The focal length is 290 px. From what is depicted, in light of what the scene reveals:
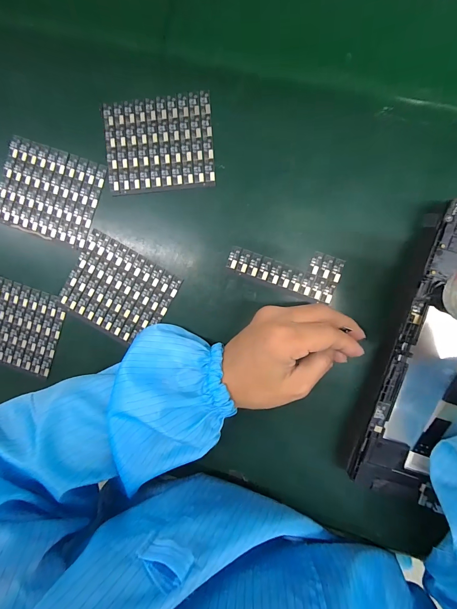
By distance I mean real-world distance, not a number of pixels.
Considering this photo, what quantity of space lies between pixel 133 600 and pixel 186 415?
10.1cm

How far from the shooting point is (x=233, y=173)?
0.27 m

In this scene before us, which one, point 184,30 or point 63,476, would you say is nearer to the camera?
point 63,476

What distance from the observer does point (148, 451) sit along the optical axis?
0.762 ft

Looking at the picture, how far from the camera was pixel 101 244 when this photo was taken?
0.925ft

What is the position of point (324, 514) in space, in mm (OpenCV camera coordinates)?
(93, 204, 282)

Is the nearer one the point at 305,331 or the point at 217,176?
the point at 305,331

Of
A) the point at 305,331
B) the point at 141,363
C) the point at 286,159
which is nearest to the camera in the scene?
the point at 305,331

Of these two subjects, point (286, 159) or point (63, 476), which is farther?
point (286, 159)

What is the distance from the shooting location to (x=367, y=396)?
0.849 ft

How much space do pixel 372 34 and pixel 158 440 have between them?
1.333 feet

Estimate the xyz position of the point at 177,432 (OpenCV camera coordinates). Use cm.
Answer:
(-3.8, 9.6, 21.7)

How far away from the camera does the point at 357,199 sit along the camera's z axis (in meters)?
0.26

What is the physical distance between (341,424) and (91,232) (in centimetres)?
30.5

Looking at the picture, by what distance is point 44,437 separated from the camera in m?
0.22

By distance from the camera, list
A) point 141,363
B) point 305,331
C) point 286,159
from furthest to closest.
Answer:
point 286,159, point 141,363, point 305,331

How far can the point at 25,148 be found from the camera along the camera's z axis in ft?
0.94

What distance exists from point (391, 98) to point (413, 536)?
1.297 ft

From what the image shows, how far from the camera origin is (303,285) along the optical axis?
0.27 meters

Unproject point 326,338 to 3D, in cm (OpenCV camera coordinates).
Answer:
(7.1, 2.5, 20.9)

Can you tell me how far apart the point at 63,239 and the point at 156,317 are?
0.12m

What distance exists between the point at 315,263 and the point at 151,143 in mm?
189

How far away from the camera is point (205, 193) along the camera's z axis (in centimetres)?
26.9
